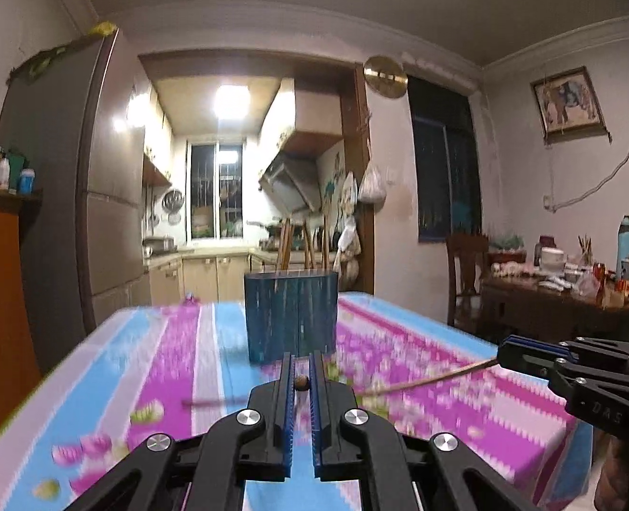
Please tell me the depth of the spot at <427, 122> as seen from the camera. Its depth is about 199.6 cm.
Estimate the real-world distance between the spot at <498, 131> and the spot at <287, 309>. It's about 267.7 cm.
At what distance from the camera does the spot at <164, 103> appear? It's about 235.6 cm away.
From where this photo was taken, how far away is the spot at <302, 326>? It's roughly 42.9 cm from the lens.
